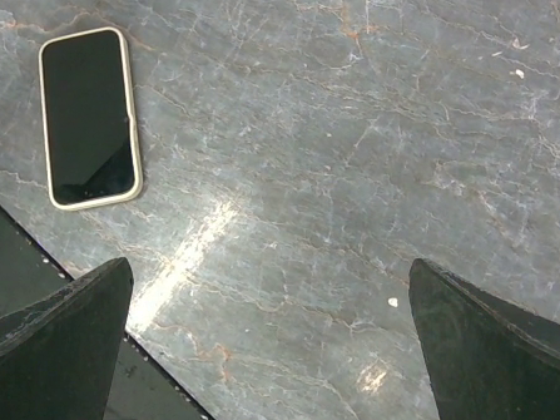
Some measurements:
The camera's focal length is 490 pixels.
<question>Teleop here, how wide is the phone located at (84, 69) so I can set the jaws, in centimetres? Format: JSON</question>
<answer>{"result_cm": 7.7}</answer>
